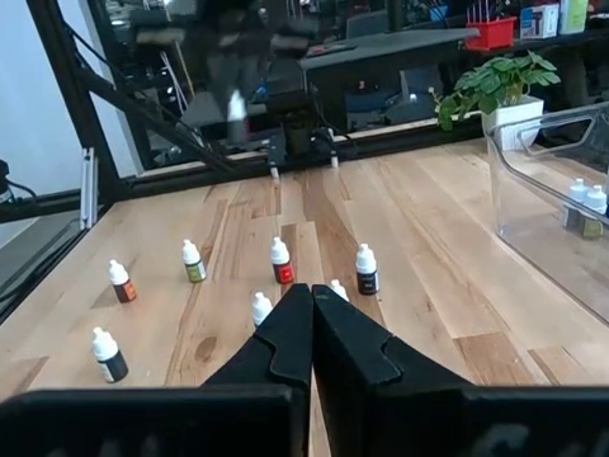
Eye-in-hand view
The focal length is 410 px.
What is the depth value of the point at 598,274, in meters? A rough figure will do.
approximately 0.37 m

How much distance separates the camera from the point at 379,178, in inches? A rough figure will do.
approximately 25 in

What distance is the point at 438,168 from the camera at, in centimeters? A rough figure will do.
approximately 65 cm

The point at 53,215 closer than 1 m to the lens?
yes

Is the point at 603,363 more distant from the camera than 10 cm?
yes

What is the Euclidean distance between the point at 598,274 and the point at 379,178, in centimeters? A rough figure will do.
approximately 33 cm

